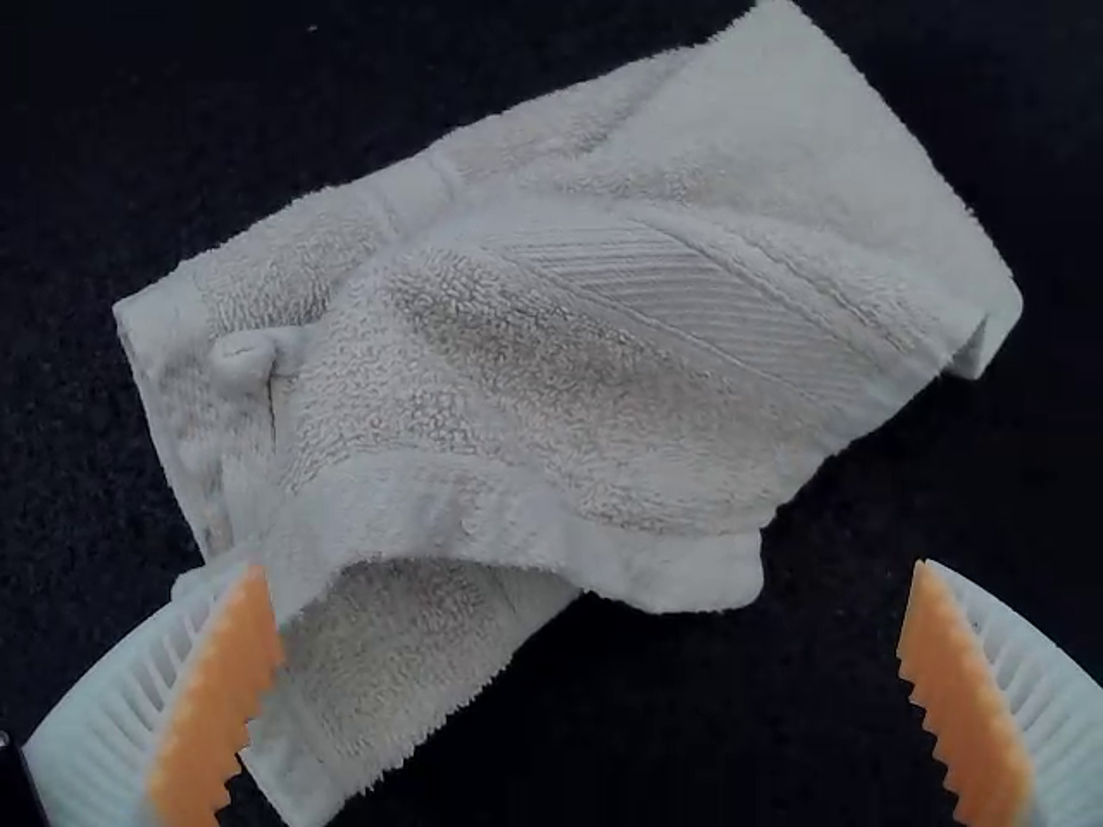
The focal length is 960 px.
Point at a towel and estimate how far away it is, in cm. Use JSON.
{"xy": [569, 362], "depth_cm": 17.9}
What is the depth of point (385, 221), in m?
0.207
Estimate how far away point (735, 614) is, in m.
0.226
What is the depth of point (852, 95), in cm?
23.1
